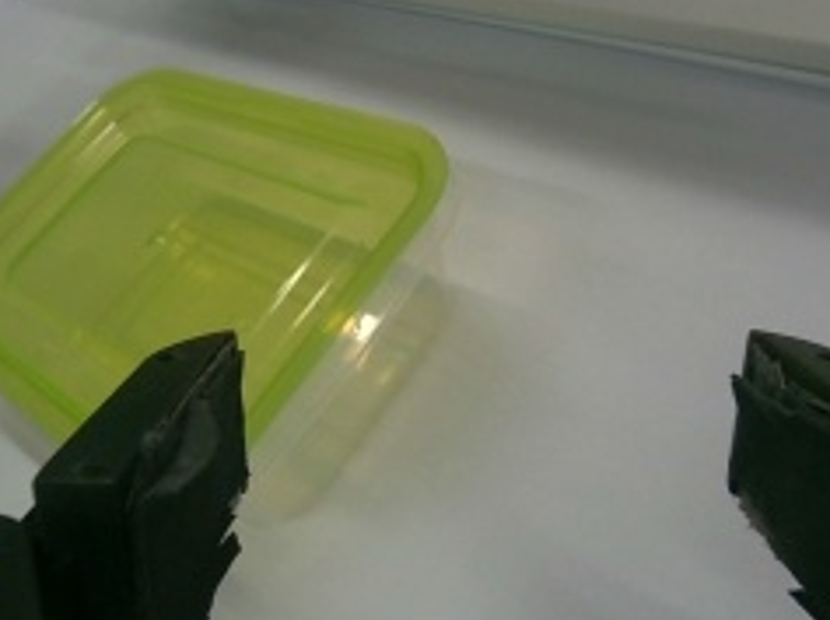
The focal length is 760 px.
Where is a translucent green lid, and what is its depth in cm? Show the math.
Position in the image: (222, 204)
Opposite edges: (39, 419), (295, 99)
Span in pixels = √((295 − 39)² + (419 − 99)²) = 410 px
Real span ≈ 10.9 cm
Depth = focal length × real span / span in pixels = 760 × 10.9 / 410 = 20.2 cm
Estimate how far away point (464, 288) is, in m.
0.224
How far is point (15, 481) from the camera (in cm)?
24.3
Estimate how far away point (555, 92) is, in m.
0.256
